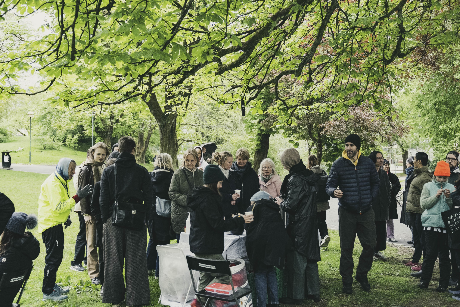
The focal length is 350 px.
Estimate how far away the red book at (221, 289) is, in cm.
411.7
